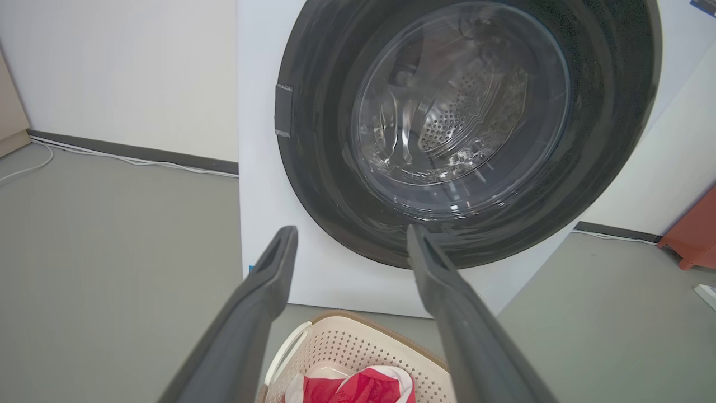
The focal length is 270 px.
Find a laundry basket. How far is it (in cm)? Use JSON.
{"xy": [339, 343], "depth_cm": 51.2}
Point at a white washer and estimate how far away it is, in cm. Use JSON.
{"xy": [342, 280], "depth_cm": 57.0}
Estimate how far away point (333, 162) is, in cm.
40.6
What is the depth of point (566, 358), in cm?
65.4
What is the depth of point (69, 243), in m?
0.661
